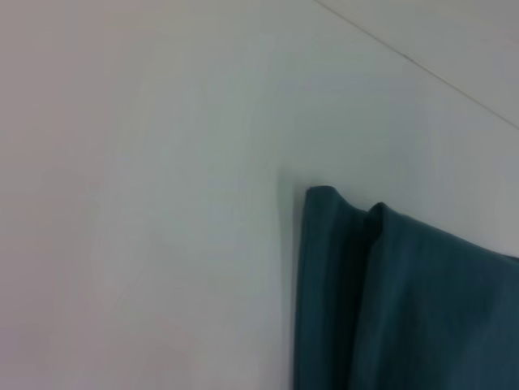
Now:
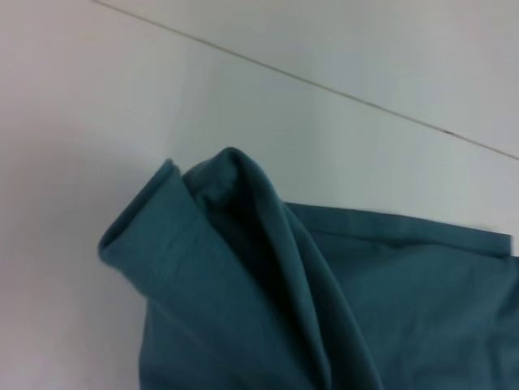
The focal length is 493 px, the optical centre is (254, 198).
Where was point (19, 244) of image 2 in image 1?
[221, 225]
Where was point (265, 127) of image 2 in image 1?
[468, 159]
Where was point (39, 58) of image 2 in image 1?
[257, 38]
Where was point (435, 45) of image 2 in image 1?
out of view
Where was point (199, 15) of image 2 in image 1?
[405, 30]
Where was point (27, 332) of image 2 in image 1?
[219, 331]
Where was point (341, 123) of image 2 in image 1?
out of view
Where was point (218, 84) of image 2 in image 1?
[422, 102]
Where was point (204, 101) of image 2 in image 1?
[408, 117]
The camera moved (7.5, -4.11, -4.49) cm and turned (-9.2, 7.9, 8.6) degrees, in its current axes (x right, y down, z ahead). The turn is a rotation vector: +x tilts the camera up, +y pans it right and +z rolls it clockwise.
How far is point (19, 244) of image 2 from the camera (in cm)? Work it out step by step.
Same point in image 1: (221, 225)
Lens distortion: small
Corrected for the turn = (221, 225) rotated by (9.2, -7.9, -8.6) degrees = (150, 156)
Shift in x = 150 - 19 = 131 px
Pixels from centre = 150 - 254 = -104 px
Depth = (focal length × move right - pixels from centre × move ahead) / shift = (493 × 7.5 - (-104) × (-4.49)) / 131 = (3697.5 - 466.96) / 131 = 3230.54 / 131 = 24.7 cm
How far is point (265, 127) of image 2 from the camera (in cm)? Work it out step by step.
Same point in image 1: (468, 159)
Lens distortion: small
Corrected for the turn = (468, 159) rotated by (9.2, -7.9, -8.6) degrees = (383, 55)
Shift in x = 383 - 265 = 118 px
Pixels from centre = 383 - 254 = 129 px
Depth = (focal length × move right - pixels from centre × move ahead) / shift = (493 × 7.5 - 129 × (-4.49)) / 118 = (3697.5 - (-579.21)) / 118 = 4276.71 / 118 = 36.2 cm
